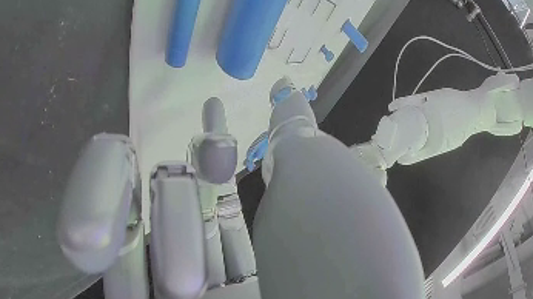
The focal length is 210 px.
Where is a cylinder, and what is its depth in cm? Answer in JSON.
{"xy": [259, 0], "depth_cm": 11.4}
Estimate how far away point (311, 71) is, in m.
0.33
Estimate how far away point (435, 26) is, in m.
0.51
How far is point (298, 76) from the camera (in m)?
0.30
